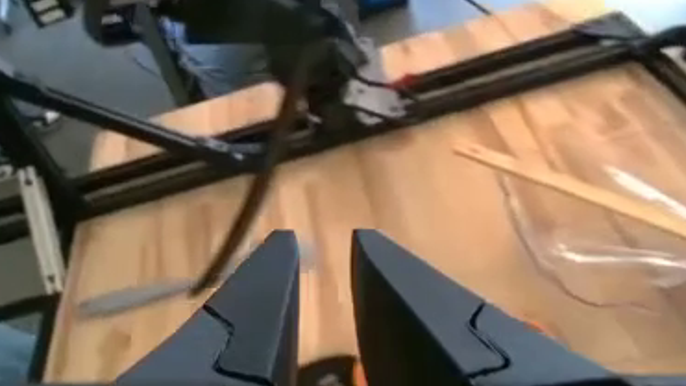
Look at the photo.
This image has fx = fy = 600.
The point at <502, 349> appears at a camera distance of 67 millimeters.
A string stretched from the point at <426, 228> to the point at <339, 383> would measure 194 millimeters.
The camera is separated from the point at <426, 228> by 636 millimeters.
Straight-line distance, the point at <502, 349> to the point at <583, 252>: 549 millimeters.
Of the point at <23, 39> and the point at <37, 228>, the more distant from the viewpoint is the point at <23, 39>.
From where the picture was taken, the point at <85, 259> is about 712 millimeters away.
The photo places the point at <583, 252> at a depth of 577 millimeters.
